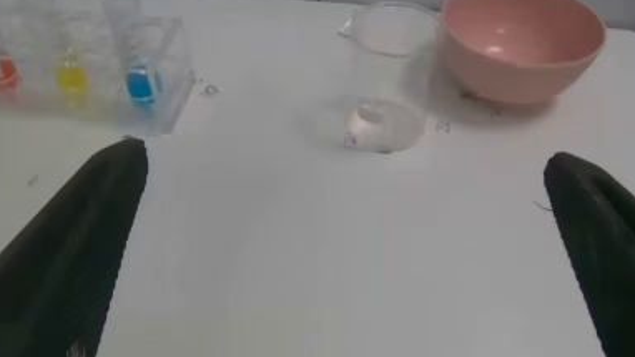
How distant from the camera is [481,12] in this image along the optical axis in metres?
0.564

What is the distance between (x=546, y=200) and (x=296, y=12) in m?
0.361

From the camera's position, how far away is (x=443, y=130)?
0.511 m

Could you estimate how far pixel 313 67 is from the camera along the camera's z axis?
57.4 centimetres

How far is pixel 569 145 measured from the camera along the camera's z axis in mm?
499

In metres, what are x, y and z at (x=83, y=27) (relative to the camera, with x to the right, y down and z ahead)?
(-0.223, -0.144, 0.509)

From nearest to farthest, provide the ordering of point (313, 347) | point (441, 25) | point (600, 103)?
1. point (313, 347)
2. point (441, 25)
3. point (600, 103)

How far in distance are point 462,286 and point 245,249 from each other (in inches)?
6.52

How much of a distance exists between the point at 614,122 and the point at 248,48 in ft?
1.237

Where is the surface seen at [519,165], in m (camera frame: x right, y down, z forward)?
(0.178, -0.012, 0.482)

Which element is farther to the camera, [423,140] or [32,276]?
[423,140]

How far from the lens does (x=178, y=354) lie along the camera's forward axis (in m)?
0.360

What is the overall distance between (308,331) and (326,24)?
38.6cm

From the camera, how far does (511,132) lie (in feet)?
1.674

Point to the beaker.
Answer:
[386, 78]

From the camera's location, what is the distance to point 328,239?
16.71 inches

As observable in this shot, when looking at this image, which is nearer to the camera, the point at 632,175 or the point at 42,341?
the point at 42,341

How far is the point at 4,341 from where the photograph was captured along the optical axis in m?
0.070
